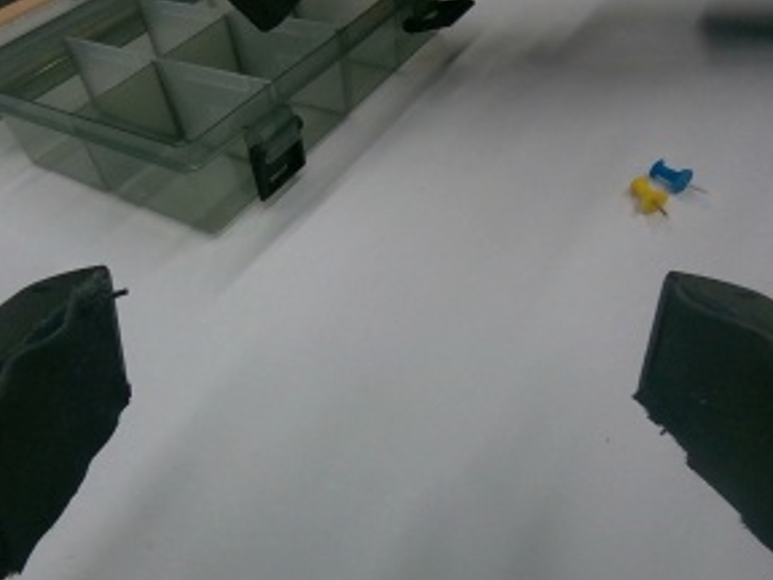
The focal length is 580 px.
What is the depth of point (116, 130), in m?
0.212
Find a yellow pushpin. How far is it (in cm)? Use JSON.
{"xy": [650, 194], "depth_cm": 21.1}
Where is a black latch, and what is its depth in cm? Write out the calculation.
Pixel: (275, 143)
Opposite edges: (270, 112), (284, 181)
Size in pixels = sqrt((284 - 270)^2 + (181 - 112)^2) = 70 px
True size ≈ 2.8 cm
Depth = focal length * true size / size in pixels = 580 * 2.8 / 70 = 23.2 cm
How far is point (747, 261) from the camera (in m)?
0.193
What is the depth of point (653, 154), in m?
0.235
